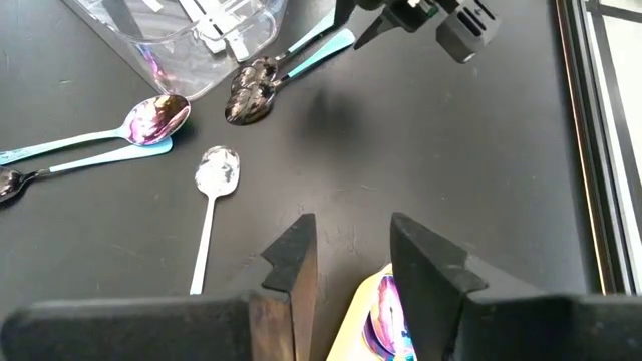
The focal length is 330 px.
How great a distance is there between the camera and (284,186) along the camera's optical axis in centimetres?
31.6

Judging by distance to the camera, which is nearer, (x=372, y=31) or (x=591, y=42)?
(x=372, y=31)

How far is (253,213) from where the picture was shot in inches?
11.96

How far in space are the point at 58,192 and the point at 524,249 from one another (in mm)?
454

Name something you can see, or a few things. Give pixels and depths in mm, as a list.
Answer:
- iridescent spoon [386,313]: 271 mm
- yellow tray [363,302]: 272 mm

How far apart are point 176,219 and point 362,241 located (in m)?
0.173

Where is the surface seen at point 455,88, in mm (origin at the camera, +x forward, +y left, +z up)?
(390, -162, 111)

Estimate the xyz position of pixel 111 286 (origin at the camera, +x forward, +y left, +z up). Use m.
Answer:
(0.266, 0.171, -0.086)

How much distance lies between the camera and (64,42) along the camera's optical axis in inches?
12.51

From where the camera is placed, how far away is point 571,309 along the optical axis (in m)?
0.038

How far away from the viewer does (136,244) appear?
0.913ft

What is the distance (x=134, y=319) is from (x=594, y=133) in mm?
502

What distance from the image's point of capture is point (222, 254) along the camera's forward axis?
289mm

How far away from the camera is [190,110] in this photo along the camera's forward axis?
0.298 m

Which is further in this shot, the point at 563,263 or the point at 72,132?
the point at 563,263

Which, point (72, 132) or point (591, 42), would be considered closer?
point (72, 132)

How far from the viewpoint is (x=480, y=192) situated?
0.356 m

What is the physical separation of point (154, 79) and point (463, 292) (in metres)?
0.344
